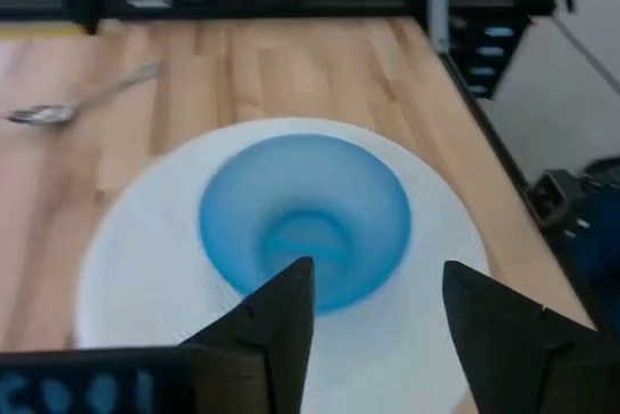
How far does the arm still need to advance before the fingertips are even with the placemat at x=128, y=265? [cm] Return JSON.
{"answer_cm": 19.8}
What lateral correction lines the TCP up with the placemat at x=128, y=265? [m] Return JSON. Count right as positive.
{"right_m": -0.209}
